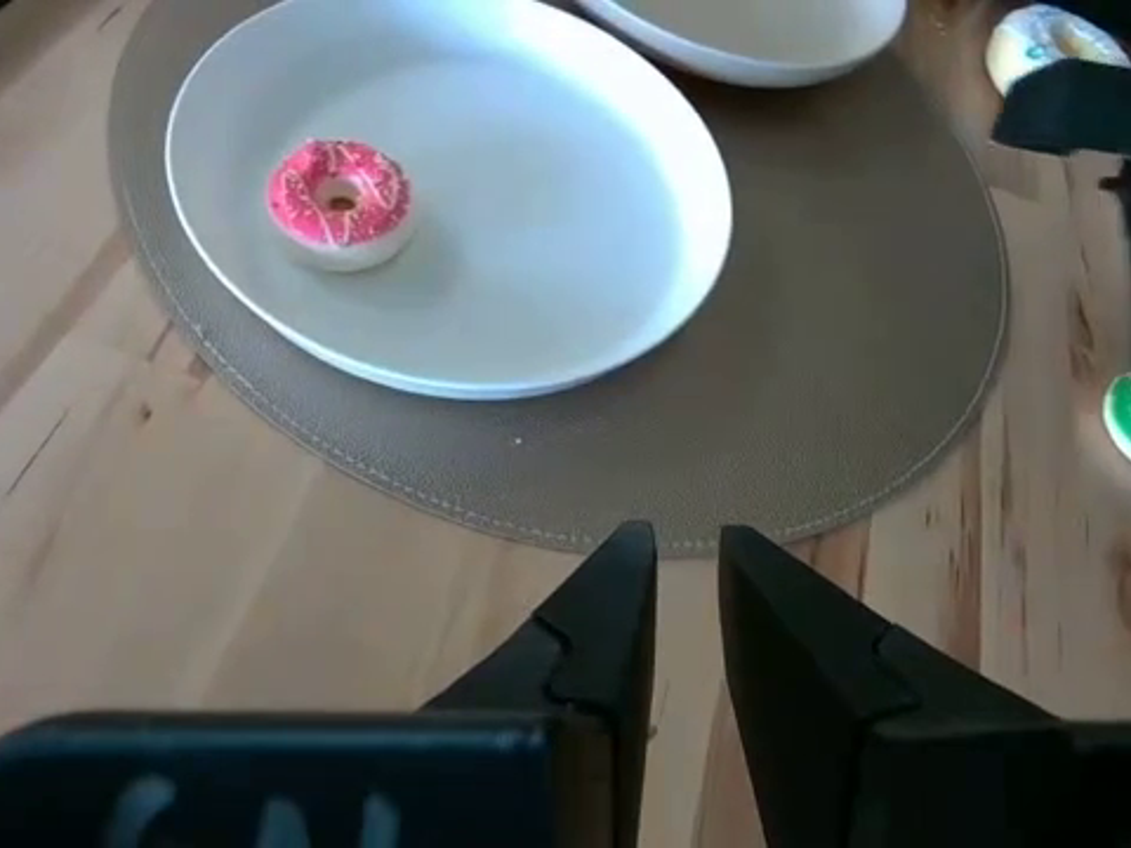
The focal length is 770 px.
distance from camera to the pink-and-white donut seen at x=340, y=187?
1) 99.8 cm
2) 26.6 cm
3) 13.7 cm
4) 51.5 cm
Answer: 2)
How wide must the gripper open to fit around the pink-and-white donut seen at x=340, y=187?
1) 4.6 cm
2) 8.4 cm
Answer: 1)
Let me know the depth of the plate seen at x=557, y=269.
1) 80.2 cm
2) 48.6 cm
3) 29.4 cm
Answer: 3)
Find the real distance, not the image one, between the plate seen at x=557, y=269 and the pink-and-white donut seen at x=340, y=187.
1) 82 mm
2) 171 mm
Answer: 1)
